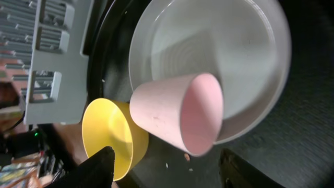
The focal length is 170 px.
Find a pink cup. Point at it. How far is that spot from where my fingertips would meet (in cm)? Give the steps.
Where the fingertips would meet: at (164, 155), depth ≈ 9.5 cm
Pink cup: at (177, 115), depth ≈ 13.5 cm
Ahead = object depth − fingertip depth = 13.5 − 9.5 = 4.0 cm
Right of the fingertips ≈ 1.0 cm
Down from the fingertips ≈ -1.8 cm
Straight-line distance = √(ahead² + right² + down²) = √(4.0² + 1.0² + (-1.8)²) = 4.5 cm
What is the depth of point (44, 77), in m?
0.286
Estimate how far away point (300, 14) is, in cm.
14.9
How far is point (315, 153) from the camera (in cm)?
14.9
